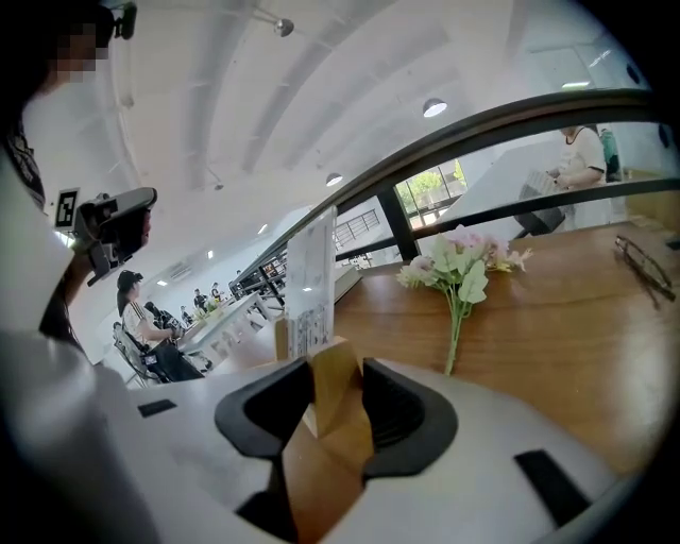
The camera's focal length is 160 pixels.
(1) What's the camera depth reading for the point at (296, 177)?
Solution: Its depth is about 4.76 meters.
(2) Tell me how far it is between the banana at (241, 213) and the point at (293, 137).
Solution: I'd need a view that shows the banana, and this one doesn't.
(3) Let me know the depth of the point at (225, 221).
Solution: Depth: 3.78 meters.
